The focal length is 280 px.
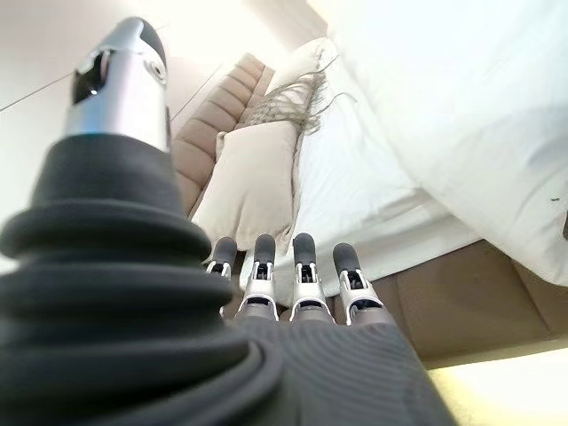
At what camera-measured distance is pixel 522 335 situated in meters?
0.396

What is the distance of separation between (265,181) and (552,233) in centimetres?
62.0

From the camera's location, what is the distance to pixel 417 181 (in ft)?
1.537

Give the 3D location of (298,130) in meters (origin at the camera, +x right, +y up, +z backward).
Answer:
(0.126, 0.255, -1.077)

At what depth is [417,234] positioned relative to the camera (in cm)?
52.6

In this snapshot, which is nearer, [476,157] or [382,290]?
[476,157]

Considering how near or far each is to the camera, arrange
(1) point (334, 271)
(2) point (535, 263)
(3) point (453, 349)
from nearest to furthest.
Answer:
(2) point (535, 263), (3) point (453, 349), (1) point (334, 271)

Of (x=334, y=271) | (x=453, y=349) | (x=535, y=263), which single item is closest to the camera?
(x=535, y=263)

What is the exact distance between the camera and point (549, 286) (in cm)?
39.3

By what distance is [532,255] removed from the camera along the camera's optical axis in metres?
0.302

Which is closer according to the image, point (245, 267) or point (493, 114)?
point (493, 114)

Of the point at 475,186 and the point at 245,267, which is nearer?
the point at 475,186

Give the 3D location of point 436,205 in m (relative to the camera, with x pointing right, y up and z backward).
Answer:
(0.292, -0.017, -0.486)

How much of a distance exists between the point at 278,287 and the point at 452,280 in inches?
16.29

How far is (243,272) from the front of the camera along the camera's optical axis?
0.833 metres

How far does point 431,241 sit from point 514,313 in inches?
5.88

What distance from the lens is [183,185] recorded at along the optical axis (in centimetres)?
101.0

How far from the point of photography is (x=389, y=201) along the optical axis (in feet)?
1.684

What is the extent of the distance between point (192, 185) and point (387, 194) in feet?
2.379

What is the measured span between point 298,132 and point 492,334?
81.4cm

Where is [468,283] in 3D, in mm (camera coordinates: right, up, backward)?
(334, -146, -472)

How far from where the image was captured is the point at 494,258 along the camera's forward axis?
1.505 feet
